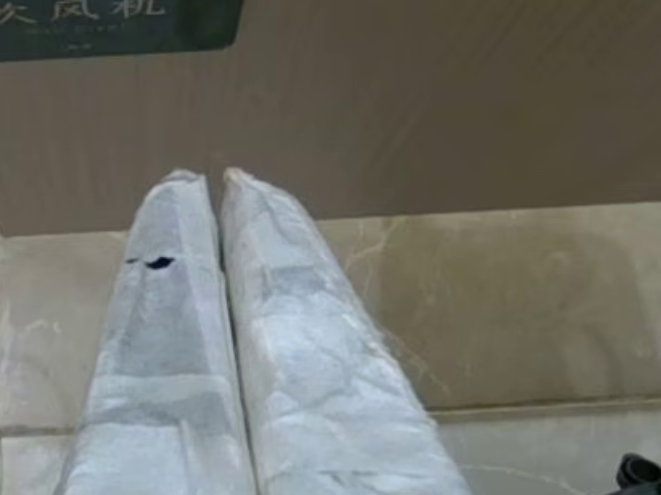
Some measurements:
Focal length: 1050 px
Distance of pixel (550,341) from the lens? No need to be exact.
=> 685 mm
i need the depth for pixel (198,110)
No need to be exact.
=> 337 mm
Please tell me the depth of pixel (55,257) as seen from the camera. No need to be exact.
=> 638 mm
